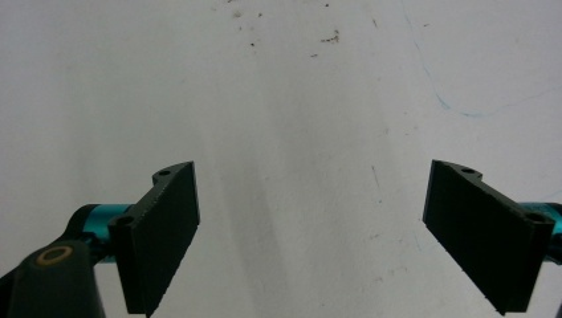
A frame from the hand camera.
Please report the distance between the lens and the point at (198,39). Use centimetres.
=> 18.6 centimetres
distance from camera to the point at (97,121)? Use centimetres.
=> 17.3 centimetres
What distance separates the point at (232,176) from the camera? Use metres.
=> 0.181 metres
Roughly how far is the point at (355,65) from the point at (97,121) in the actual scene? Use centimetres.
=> 17.0 centimetres
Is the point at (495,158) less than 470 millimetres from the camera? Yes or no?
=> Yes
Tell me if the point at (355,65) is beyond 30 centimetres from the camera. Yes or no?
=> No
